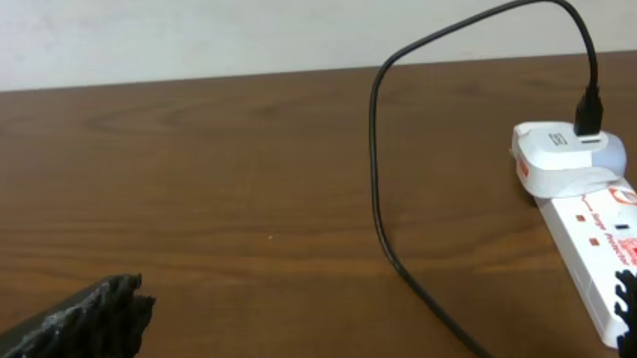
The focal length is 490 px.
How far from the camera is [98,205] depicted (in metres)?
0.443

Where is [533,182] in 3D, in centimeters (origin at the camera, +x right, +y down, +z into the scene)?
(14.9, 0.3, 32.5)

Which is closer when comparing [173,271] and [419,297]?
[419,297]

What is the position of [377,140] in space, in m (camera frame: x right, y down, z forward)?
(0.057, -0.037, 0.460)

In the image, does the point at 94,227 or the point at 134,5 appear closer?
the point at 94,227

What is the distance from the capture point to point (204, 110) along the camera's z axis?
0.566 metres

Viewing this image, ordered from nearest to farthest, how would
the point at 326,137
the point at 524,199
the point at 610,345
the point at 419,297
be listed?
1. the point at 610,345
2. the point at 419,297
3. the point at 524,199
4. the point at 326,137

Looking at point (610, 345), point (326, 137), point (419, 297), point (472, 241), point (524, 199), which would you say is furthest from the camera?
point (326, 137)

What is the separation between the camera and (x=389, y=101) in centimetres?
52.2

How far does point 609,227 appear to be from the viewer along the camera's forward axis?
0.932 ft

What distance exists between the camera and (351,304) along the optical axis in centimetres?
30.7

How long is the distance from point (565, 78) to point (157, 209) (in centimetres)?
43.2

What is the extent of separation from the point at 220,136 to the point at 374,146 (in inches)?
6.67

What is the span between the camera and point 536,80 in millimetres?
510

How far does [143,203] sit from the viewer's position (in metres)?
0.434

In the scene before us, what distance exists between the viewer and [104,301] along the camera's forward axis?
91 millimetres

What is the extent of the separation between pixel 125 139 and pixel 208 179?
5.70 inches

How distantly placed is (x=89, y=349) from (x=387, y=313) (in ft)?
0.764

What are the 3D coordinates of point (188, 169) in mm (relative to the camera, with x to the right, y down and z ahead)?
(-118, -10, 469)

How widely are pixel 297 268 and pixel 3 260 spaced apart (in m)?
0.232

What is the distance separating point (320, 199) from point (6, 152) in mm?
368

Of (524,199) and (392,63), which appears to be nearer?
(524,199)

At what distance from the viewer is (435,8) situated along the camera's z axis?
56.2 centimetres
